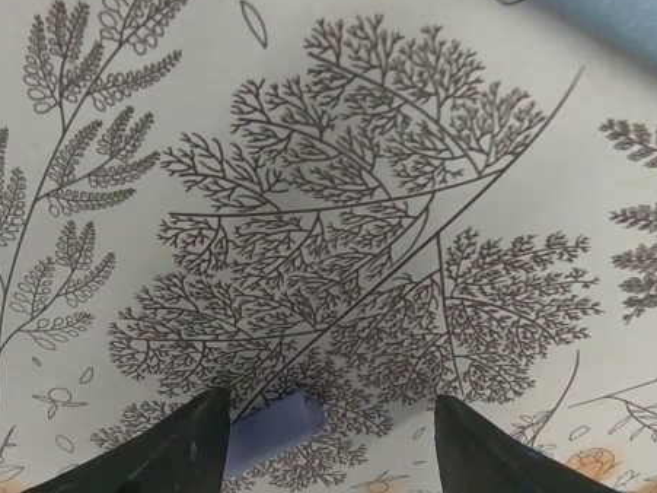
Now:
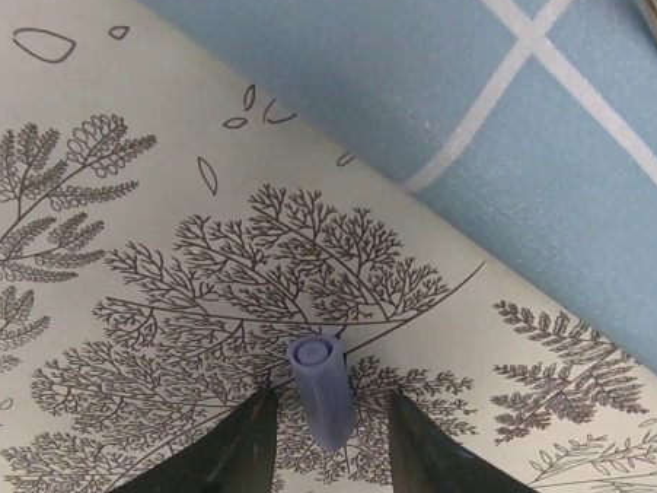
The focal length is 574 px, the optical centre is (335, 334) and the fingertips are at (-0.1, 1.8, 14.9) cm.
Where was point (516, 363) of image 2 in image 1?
[636, 204]
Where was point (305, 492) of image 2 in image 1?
[417, 429]
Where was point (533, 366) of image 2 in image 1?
out of view
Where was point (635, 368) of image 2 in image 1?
out of view
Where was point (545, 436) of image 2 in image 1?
out of view
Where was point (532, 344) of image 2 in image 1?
[652, 174]
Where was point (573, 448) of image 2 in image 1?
out of view
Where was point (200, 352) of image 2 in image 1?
[278, 264]
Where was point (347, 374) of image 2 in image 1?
[443, 259]
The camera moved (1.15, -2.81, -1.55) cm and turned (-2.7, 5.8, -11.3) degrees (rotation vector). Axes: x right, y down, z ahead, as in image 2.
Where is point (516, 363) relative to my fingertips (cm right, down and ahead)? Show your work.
Match in image 1: (636, 204)
Lens distortion: small
With the camera's turn undone = (636, 204) rotated by (2.7, -5.8, 11.3) degrees = (589, 236)
Shift in y = 236 − 363 = -127 px
Pixels from centre = 236 − 334 = -98 px
Depth = (focal length × move down − pixels from centre × move ahead) ÷ shift = (574 × (-2.81) − (-98) × (-1.55)) ÷ (-127) = (-1612.94 − 151.9) ÷ (-127) = -1764.84 ÷ (-127) = 13.9 cm
Right of the camera = (x − centre x) × depth ÷ focal length = (516 − 335) × 13.9 ÷ 574 = 4.4 cm
Down from the camera = (y − centre y) × depth ÷ focal length = (363 − 334) × 13.9 ÷ 574 = 0.7 cm
Offset = (right, down, depth) − fingertips = (4.4, 0.7, 13.9) − (-0.1, 1.8, 14.9) = (4.5, -1.1, -1.0) cm
Between the fingers? maybe
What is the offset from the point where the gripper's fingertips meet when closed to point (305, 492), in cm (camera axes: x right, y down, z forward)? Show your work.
Match in image 1: (417, 429)
Lens distortion: small
With the camera's turn undone = (417, 429) rotated by (2.7, -5.8, 11.3) degrees = (341, 409)
Shift in y = 409 − 492 = -83 px
Pixels from centre = 409 − 334 = 75 px
Depth = (focal length × move down − pixels from centre × move ahead) ÷ shift = (574 × (-2.81) − 75 × (-1.55)) ÷ (-83) = (-1612.94 − (-116.25)) ÷ (-83) = -1496.69 ÷ (-83) = 18.0 cm
Right of the camera = (x − centre x) × depth ÷ focal length = (305 − 335) × 18.0 ÷ 574 = -0.9 cm
Down from the camera = (y − centre y) × depth ÷ focal length = (492 − 334) × 18.0 ÷ 574 = 5.0 cm
Offset = (right, down, depth) − fingertips = (-0.9, 5.0, 18.0) − (-0.1, 1.8, 14.9) = (-0.8, 3.2, 3.1) cm
Between the fingers? no
